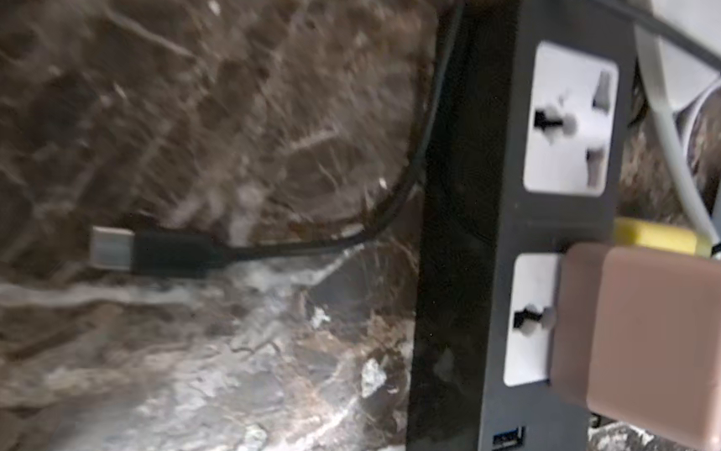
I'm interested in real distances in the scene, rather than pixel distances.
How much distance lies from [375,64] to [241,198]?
49mm

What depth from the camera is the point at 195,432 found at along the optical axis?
0.135 meters

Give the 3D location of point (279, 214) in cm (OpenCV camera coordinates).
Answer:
(-2.0, -0.2, 14.2)

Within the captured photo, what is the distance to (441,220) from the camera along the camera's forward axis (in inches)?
6.20

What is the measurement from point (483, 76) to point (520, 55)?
12 mm

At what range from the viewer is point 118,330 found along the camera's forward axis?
0.125m

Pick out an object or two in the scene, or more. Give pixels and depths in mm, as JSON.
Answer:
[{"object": "black power strip", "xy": [518, 343], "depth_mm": 147}]

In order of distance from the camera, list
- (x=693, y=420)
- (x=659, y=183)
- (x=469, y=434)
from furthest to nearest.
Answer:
1. (x=659, y=183)
2. (x=469, y=434)
3. (x=693, y=420)

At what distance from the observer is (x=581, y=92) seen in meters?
0.149

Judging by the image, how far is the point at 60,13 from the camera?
116 millimetres

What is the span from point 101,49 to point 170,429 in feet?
0.260

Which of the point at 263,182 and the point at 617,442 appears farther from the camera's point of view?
the point at 617,442

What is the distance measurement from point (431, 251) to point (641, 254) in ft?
0.181

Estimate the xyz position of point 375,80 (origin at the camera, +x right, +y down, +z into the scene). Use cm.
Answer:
(0.4, -3.5, 15.2)

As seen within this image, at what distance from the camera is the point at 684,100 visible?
0.196 metres

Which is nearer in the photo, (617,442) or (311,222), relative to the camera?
(311,222)

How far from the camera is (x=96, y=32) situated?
4.69 inches

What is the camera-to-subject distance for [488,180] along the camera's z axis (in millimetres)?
142
